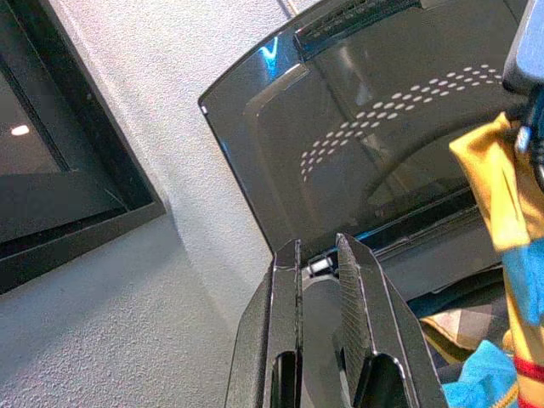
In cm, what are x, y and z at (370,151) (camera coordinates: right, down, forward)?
(12.3, -6.5, 44.7)

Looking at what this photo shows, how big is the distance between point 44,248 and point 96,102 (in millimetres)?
303

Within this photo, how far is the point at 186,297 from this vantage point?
1.793ft

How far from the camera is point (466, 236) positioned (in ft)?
1.371

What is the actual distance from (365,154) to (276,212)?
139 millimetres

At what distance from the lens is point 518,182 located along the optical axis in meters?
0.189

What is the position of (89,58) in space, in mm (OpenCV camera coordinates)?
(-319, -246, 585)

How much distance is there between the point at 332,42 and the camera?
0.413 metres

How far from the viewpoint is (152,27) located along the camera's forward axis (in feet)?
1.927

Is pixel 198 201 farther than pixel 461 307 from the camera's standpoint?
Yes

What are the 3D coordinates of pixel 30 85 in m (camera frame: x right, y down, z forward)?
(-0.346, -0.163, 0.480)

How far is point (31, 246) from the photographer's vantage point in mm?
341

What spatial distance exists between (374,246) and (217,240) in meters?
0.311

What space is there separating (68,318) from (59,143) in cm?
27.4

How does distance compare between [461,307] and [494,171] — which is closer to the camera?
[494,171]

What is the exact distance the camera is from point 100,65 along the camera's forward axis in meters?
0.592

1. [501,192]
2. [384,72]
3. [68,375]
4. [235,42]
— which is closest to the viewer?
[501,192]

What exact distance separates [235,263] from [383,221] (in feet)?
1.010

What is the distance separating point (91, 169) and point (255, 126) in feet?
0.879

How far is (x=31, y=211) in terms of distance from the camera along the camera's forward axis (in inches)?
14.44

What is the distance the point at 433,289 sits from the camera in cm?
43.4

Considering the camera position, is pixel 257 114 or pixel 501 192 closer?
pixel 501 192

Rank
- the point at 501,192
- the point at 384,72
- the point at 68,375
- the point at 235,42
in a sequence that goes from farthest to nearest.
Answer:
1. the point at 235,42
2. the point at 384,72
3. the point at 68,375
4. the point at 501,192
